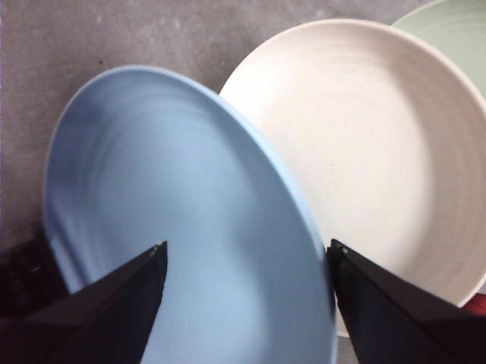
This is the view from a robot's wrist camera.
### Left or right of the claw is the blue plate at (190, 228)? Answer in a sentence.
The lateral correction needed for the blue plate at (190, 228) is to the left.

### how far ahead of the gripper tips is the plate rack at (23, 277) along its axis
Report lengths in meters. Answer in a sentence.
Along where the gripper points, the separation between its tips and the plate rack at (23, 277) is 0.078 m.

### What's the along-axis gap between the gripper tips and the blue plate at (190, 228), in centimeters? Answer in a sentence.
Along the gripper's pointing direction, the blue plate at (190, 228) lies ahead of the fingertips by 5.4 cm.

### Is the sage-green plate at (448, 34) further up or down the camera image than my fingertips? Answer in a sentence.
In the camera image, the sage-green plate at (448, 34) appears further up.

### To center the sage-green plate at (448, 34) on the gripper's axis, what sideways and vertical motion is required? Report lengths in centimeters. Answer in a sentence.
The sideways and vertical offset from the gripper's axis to the sage-green plate at (448, 34) is 17.0 cm right and 8.7 cm up.

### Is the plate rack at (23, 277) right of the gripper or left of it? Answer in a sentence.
To line up with the plate rack at (23, 277), the gripper must shift left.

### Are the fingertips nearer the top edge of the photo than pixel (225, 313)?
Yes.

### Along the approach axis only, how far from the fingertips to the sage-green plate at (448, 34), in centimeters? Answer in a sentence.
In the pointing direction, the distance still to close between the jaws and the sage-green plate at (448, 34) is 20.5 cm.

